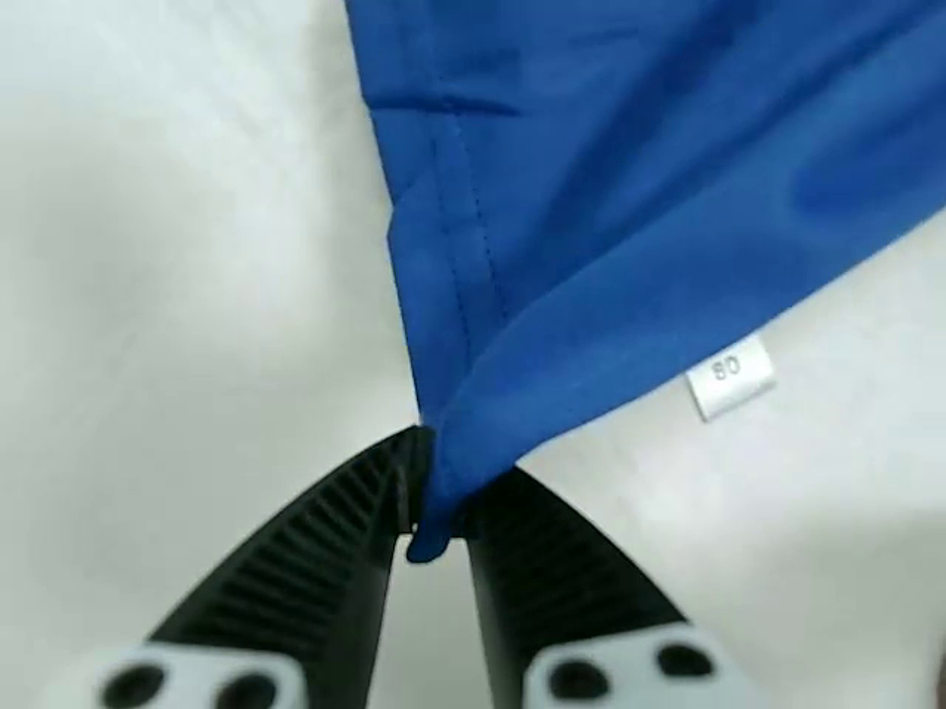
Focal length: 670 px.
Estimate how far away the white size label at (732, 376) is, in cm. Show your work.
Physical span ~ 2.1 cm
Edge pixels: (694, 398), (769, 356)
Span in the image = sqrt((769 - 694)**2 + (398 - 356)**2) = 86 px
Distance = focal length * physical span / span in the image = 670 * 2.1 / 86 = 16.4 cm
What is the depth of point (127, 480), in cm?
22.5
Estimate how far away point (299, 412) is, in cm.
20.3
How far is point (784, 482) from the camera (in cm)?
18.0
